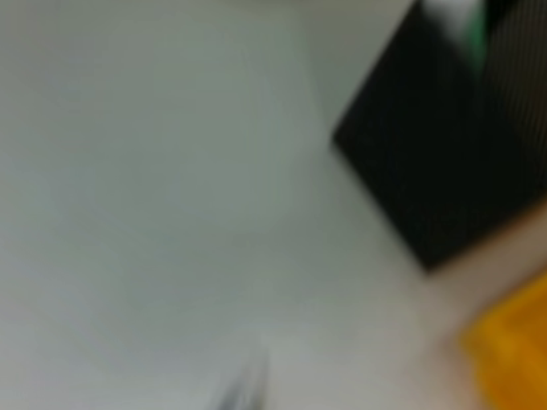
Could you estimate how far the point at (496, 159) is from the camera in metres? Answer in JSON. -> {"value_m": 0.249}
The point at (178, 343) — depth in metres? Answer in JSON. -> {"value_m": 0.291}
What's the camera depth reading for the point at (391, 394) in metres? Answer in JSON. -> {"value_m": 0.300}
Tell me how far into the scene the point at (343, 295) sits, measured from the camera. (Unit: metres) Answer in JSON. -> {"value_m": 0.309}
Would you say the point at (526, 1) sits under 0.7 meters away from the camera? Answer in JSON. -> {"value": true}
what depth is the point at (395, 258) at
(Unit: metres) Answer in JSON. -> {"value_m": 0.319}
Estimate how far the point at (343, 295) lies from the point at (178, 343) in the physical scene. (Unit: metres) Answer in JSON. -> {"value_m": 0.066}
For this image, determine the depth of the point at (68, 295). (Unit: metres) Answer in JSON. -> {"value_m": 0.289}
